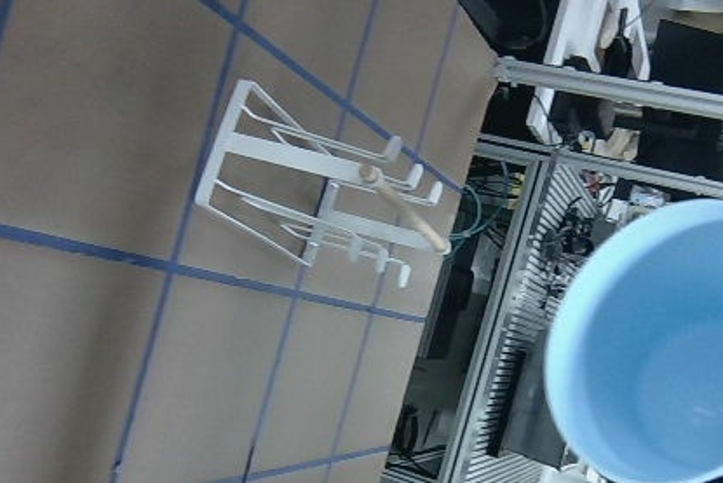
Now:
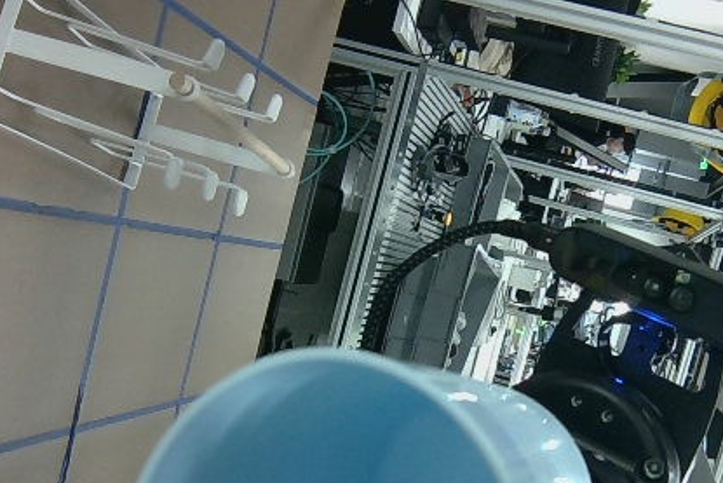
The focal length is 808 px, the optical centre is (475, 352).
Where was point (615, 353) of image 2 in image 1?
moved
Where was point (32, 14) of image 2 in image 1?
[246, 120]
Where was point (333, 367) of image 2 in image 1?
moved
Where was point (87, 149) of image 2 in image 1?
[277, 230]
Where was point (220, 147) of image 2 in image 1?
[386, 228]
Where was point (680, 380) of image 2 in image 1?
moved
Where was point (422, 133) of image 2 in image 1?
[551, 217]
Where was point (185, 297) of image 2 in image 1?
[343, 363]
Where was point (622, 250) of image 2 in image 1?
moved
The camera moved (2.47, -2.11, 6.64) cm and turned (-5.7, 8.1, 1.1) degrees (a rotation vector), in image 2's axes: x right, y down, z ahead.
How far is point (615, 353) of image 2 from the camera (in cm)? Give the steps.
Same point in image 1: it moved, so can't triangulate
Depth by eye ≈ 30.5 cm
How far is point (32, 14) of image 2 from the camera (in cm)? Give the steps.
Same point in image 1: (246, 120)
Lens distortion: small
Corrected for the turn = (246, 120) rotated by (5.7, -8.1, -1.1) degrees = (100, 21)
Shift in x = 100 − 32 = 68 px
Pixels from centre = 100 − 475 = -375 px
Depth = (focal length × move right − pixels from centre × move ahead) / shift = (808 × 2.47 − (-375) × 6.64) / 68 = (1995.76 − (-2490)) / 68 = 4485.76 / 68 = 66.0 cm
